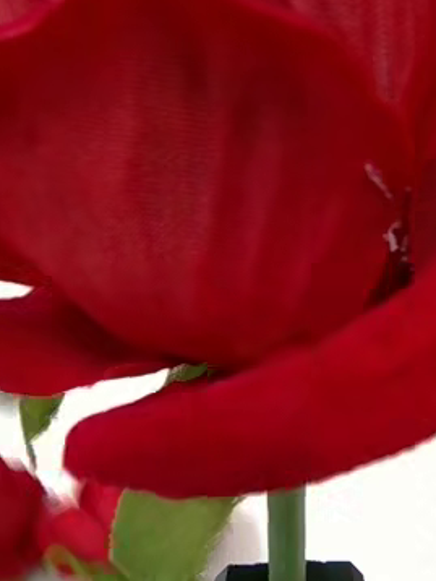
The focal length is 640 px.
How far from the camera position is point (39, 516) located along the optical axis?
0.370m

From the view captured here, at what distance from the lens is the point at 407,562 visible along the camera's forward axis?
30.6 cm

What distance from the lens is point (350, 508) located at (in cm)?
33.4

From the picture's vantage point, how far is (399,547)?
0.312 m

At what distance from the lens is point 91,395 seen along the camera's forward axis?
0.461 meters

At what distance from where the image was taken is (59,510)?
0.334 meters

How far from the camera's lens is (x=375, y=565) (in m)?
0.311

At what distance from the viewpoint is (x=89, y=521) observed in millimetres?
317

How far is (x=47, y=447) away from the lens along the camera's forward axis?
1.456ft
